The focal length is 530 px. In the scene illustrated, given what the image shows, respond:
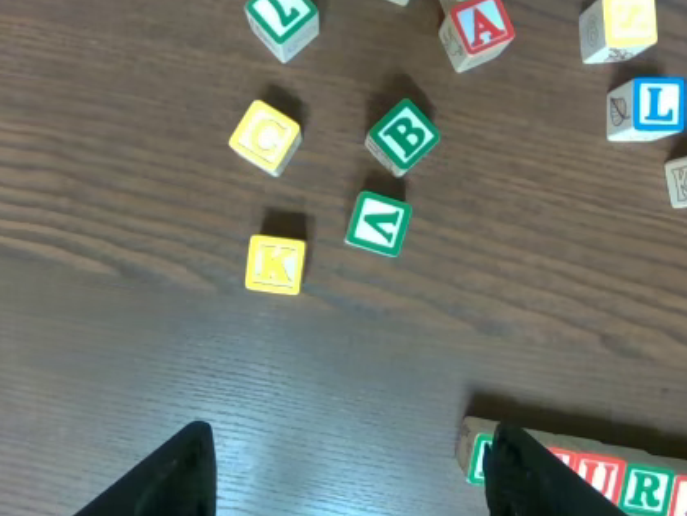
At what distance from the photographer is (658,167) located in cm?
33.0

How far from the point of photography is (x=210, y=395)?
0.325 meters

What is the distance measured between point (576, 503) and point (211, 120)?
0.986 feet

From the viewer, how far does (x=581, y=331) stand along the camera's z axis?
0.331 metres

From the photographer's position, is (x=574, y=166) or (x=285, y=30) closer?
(x=285, y=30)

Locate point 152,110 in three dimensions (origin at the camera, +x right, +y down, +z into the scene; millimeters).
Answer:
(-114, -88, 320)

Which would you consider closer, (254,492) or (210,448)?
(210,448)

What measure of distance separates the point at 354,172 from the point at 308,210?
0.036 metres

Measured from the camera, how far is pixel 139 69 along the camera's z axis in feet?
1.047

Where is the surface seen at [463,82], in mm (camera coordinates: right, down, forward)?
(73, -107, 325)

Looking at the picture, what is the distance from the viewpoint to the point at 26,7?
0.316m

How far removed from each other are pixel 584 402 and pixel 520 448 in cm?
28.8

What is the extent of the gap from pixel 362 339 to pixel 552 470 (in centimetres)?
25.5

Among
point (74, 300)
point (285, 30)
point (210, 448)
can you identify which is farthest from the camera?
point (74, 300)

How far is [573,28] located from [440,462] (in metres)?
0.281

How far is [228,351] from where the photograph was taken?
324 mm

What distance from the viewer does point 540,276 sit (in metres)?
0.329

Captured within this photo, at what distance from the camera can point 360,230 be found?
0.295 metres

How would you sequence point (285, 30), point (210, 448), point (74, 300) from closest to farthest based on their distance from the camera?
point (210, 448)
point (285, 30)
point (74, 300)

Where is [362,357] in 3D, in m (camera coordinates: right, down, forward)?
(0.012, 0.061, 0.327)

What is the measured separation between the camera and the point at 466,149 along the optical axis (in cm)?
32.6

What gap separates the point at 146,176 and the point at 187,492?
27.3cm
